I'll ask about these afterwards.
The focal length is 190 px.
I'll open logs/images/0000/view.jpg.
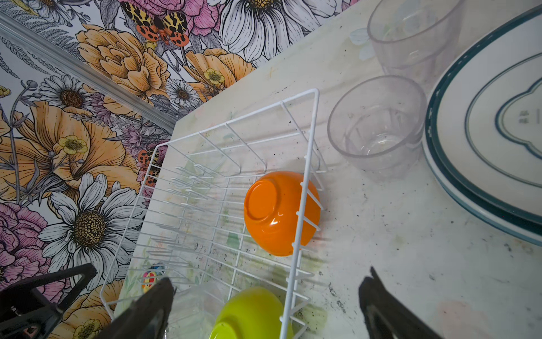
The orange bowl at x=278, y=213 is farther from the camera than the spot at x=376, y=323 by 14.7 cm.
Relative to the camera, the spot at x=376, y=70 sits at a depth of 29.6 cm.
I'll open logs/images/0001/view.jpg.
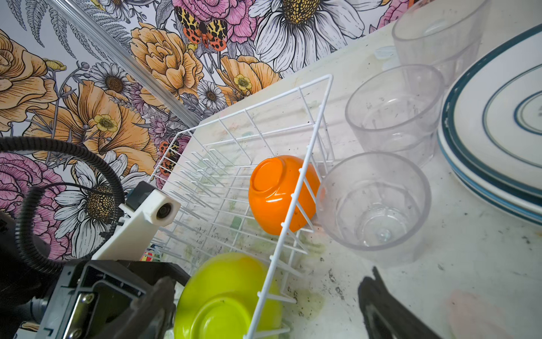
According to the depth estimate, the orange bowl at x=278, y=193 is 23.5 cm from the camera.
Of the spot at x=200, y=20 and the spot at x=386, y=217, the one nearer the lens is the spot at x=386, y=217.
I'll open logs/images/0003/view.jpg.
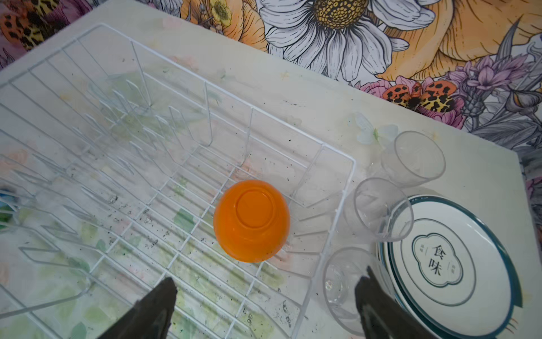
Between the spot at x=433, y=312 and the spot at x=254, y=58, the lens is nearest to the spot at x=433, y=312.
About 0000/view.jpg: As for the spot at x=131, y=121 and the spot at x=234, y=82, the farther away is the spot at x=131, y=121.
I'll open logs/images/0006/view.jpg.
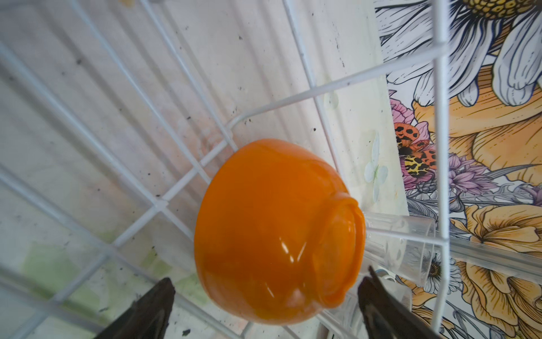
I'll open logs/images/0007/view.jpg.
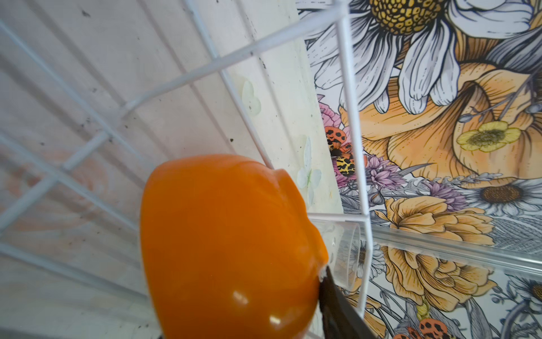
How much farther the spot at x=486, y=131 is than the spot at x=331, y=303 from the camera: 22.1 cm.
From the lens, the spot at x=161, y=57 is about 12.3 cm away.
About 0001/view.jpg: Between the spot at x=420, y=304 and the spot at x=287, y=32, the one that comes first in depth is the spot at x=420, y=304.
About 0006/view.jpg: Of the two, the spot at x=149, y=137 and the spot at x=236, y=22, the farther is the spot at x=236, y=22.
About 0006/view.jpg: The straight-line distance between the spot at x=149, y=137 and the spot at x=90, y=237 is 5.5 cm.
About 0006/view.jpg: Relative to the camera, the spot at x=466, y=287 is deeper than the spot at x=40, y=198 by 39.7 cm.
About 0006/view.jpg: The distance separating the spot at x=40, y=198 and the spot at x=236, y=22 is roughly 14.7 cm.
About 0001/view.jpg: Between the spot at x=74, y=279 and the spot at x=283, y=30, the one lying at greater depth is the spot at x=283, y=30.
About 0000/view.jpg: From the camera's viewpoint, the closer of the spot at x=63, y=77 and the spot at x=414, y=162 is the spot at x=414, y=162.
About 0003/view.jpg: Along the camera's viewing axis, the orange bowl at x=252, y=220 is 24.3 cm out.
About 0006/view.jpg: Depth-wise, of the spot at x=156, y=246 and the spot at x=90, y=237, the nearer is the spot at x=90, y=237.
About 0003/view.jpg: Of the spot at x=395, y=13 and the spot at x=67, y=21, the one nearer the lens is the spot at x=395, y=13.
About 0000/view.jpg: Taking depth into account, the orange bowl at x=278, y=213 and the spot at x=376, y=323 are 15.1 cm apart.
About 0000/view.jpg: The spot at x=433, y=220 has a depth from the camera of 19.5 cm.
